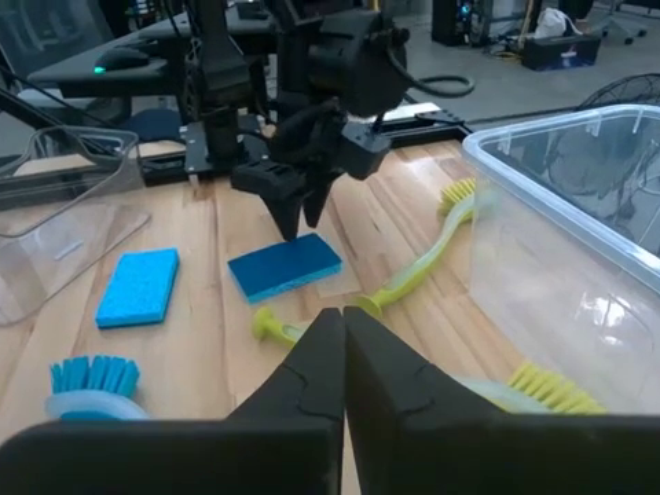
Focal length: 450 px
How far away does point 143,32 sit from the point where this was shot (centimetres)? 108.0
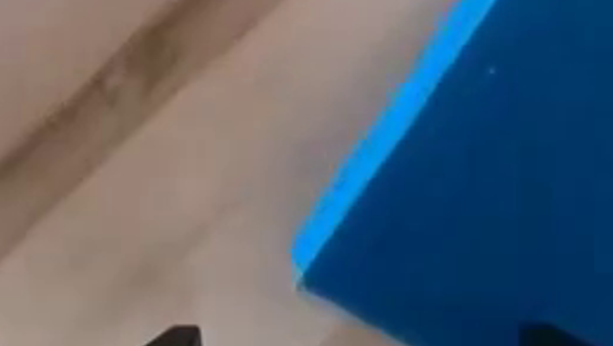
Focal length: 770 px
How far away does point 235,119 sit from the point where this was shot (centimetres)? 10.5
